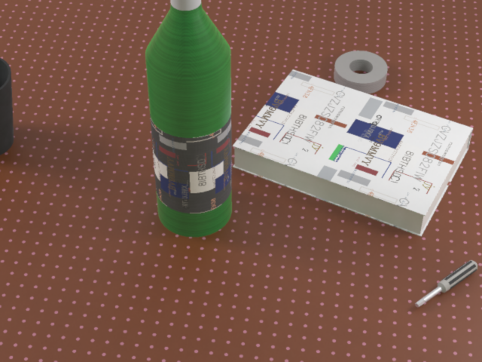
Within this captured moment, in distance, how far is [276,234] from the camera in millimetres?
1157

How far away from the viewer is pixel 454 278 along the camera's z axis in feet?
3.590

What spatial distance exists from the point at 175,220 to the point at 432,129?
344 millimetres

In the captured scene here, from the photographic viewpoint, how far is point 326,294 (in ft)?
3.591

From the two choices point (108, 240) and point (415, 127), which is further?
point (415, 127)

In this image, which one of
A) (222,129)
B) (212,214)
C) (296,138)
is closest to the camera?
(222,129)

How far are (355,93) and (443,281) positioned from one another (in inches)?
11.99

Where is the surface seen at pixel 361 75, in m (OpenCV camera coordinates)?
(0.162, -0.142, 1.338)

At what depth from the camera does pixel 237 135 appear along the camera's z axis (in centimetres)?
128.0

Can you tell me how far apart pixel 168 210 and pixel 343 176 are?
0.691 feet

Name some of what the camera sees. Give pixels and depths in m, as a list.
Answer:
- book [354,150]: 1.207 m
- screwdriver [450,280]: 1.092 m

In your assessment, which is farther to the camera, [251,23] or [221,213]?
[251,23]

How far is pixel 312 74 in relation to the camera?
1.369 metres

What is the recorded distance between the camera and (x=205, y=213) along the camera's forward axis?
3.707 feet

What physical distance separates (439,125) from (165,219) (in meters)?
0.364

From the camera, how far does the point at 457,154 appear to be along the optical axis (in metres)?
1.203

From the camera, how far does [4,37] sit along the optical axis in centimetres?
142.8

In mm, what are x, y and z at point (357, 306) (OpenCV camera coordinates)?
(127, 136, 1083)
